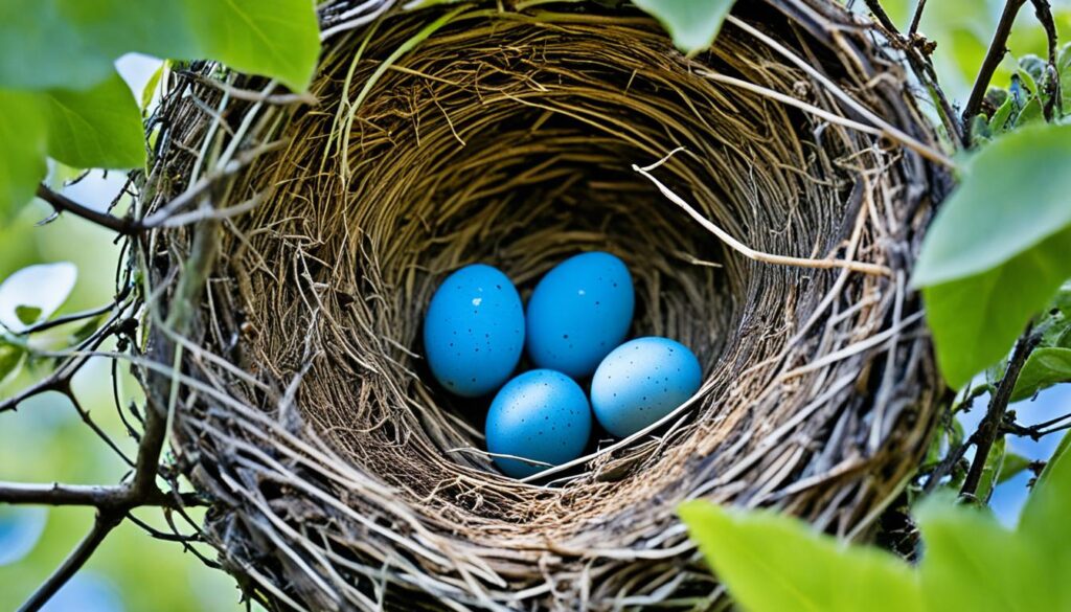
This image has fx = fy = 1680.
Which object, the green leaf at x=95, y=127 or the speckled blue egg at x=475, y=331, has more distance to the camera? The speckled blue egg is further.
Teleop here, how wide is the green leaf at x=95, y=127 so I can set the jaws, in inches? Somewhere near 0.7 inches.
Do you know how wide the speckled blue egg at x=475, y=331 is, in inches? Approximately 0.9 inches.
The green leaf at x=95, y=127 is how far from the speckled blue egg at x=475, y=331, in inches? Just about 4.5 inches.
